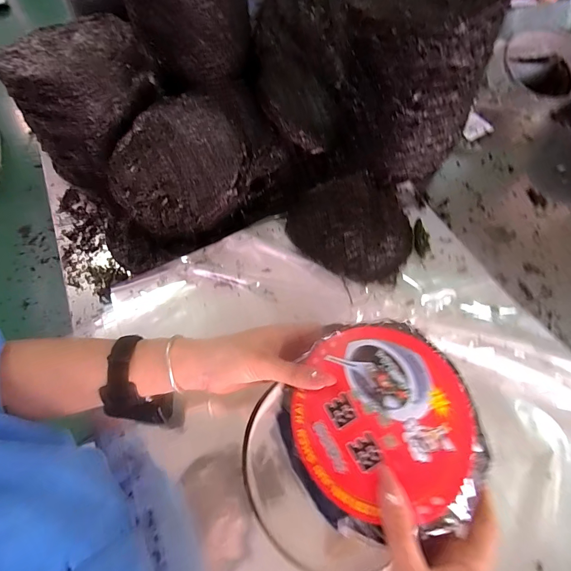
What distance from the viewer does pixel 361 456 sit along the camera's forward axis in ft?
0.980

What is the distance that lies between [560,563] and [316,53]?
81.5cm

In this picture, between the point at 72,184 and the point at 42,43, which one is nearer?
the point at 42,43

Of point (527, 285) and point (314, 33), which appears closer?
point (527, 285)

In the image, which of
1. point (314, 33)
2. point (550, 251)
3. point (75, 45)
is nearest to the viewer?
point (75, 45)

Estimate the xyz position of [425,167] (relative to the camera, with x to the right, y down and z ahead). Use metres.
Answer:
(0.236, -0.206, 0.584)

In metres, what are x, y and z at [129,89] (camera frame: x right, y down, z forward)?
(-0.249, -0.311, 0.488)

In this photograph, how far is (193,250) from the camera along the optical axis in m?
0.505

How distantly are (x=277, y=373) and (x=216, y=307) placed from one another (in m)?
0.195

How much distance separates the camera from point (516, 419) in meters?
0.458

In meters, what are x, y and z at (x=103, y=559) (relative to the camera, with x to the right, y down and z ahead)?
(-0.128, 0.186, 0.255)

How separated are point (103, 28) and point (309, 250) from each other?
0.486m

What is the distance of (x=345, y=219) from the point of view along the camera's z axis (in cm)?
53.5

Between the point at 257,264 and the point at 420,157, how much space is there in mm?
313

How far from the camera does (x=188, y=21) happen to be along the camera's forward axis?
48.8cm

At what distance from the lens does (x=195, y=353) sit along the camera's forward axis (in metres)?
0.332

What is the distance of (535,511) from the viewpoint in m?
0.422

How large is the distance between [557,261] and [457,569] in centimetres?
47.9

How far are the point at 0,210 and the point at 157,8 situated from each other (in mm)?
1306

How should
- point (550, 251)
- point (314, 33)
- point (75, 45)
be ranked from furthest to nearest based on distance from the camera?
1. point (314, 33)
2. point (550, 251)
3. point (75, 45)

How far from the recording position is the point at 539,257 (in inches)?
22.30

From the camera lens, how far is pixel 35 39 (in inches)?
18.67

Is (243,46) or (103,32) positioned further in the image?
(243,46)
